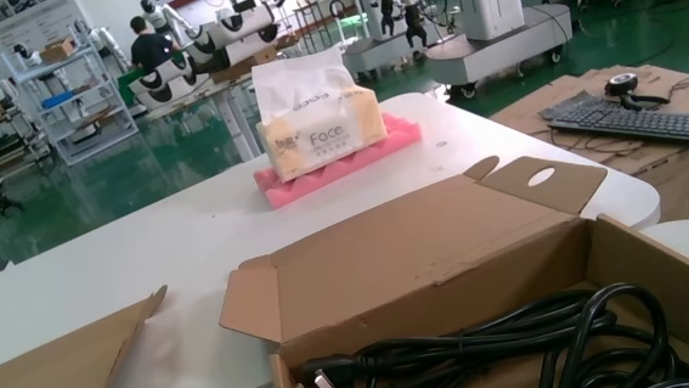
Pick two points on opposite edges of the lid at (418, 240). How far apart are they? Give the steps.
Physical span ~ 31.6 cm
Opposite edges: (221, 325), (592, 166)
Apparent span = sqrt((592 - 221)**2 + (325 - 166)**2) = 404 px
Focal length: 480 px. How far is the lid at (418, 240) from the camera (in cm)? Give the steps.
Depth = focal length * physical span / apparent span = 480 * 31.6 / 404 = 37.5 cm
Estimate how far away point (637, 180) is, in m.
0.407
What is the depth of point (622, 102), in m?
1.227
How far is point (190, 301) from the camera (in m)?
0.536
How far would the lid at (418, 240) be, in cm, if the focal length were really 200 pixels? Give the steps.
Depth = focal length * physical span / apparent span = 200 * 31.6 / 404 = 15.6 cm
